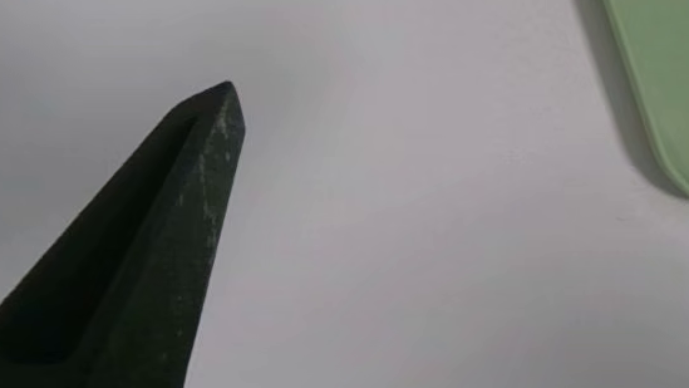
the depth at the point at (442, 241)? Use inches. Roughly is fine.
The depth is 11 inches.

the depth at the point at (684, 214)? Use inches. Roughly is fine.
The depth is 11 inches.

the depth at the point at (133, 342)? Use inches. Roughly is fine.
The depth is 3 inches.

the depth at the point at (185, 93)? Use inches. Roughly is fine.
The depth is 11 inches.

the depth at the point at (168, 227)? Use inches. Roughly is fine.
The depth is 4 inches.

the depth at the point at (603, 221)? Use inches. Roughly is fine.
The depth is 11 inches.

